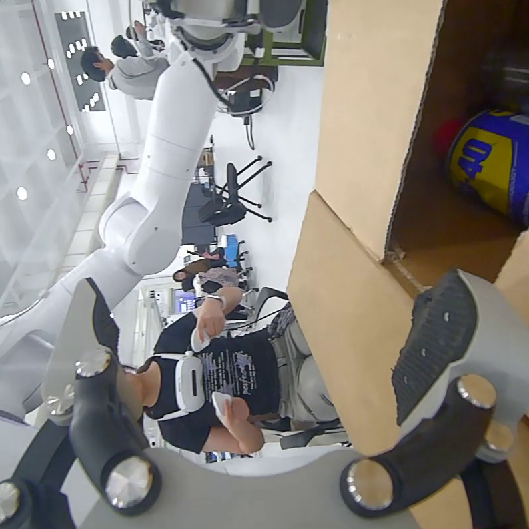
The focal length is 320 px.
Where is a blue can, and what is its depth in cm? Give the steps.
Location: (502, 159)
Edges: (495, 209), (521, 114)
Span in pixels = √((521 − 495)² + (209 − 114)²) = 98 px
Physical span ≈ 5.9 cm
Depth = focal length × physical span / span in pixels = 320 × 5.9 / 98 = 19.3 cm
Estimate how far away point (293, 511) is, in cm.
5.1
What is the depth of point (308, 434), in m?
1.090
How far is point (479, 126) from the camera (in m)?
0.198
